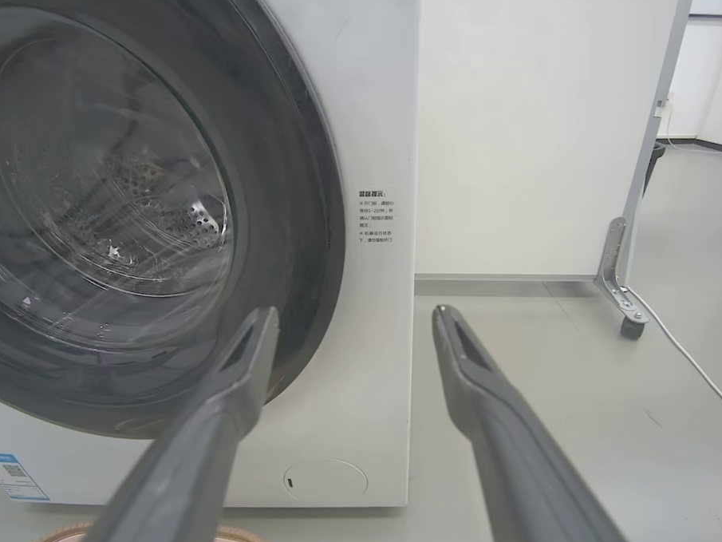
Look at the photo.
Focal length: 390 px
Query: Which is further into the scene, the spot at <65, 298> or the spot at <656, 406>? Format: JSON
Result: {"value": "spot at <656, 406>"}
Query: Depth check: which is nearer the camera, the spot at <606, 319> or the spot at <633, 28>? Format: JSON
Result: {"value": "spot at <633, 28>"}
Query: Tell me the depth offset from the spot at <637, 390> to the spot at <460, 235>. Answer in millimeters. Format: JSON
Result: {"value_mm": 249}
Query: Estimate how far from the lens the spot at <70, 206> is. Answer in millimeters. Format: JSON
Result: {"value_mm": 400}
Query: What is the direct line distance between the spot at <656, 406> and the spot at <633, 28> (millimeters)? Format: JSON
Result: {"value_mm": 759}
